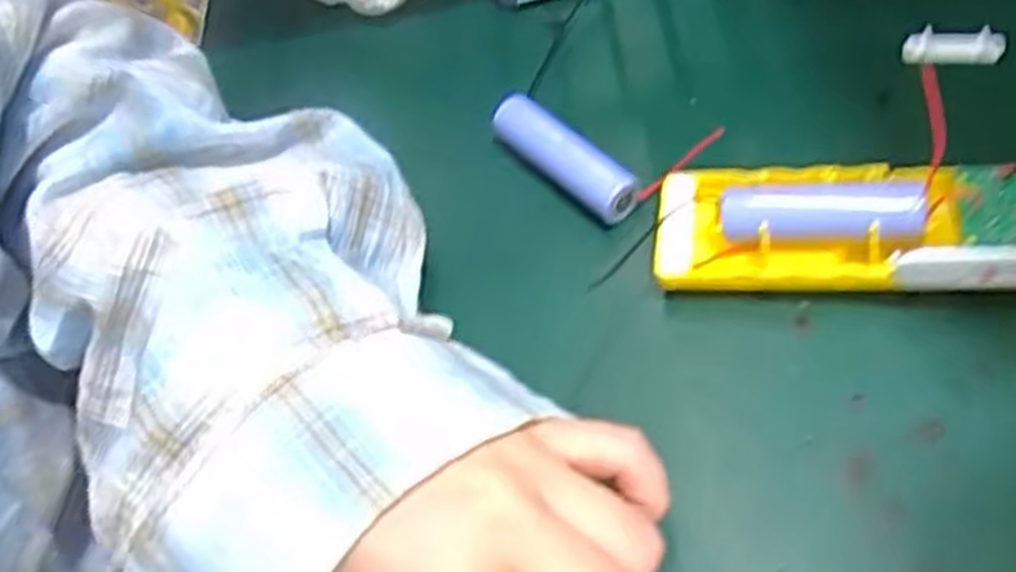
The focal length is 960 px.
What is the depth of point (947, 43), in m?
0.384
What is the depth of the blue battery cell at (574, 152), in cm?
36.5
